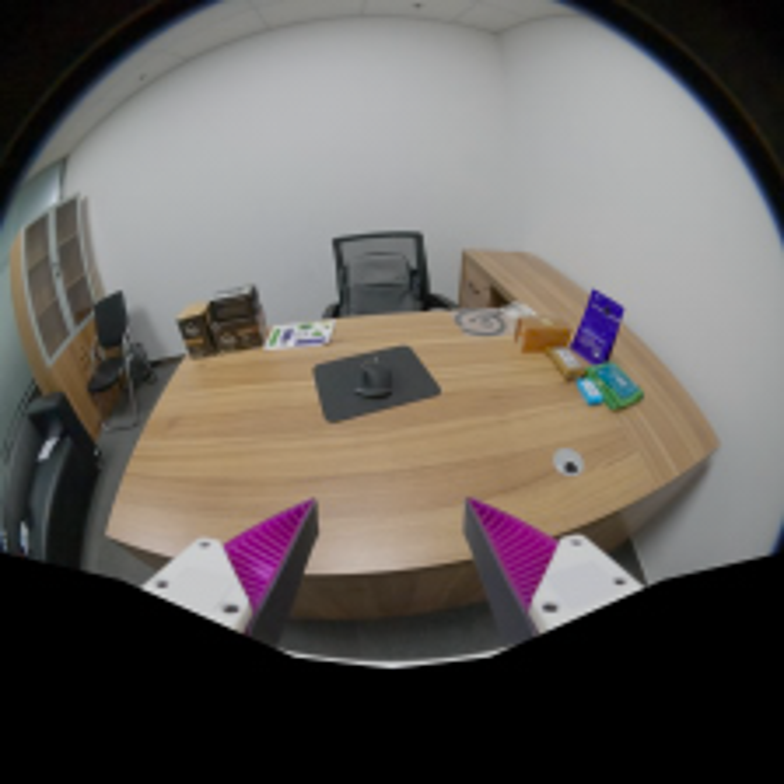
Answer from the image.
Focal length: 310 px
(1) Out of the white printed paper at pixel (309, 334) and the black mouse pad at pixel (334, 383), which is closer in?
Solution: Looks like the black mouse pad.
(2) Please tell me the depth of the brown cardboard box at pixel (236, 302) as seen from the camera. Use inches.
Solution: Around 28.9 inches.
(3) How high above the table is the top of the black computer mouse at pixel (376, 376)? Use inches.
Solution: Its top is 1.8 inches up.
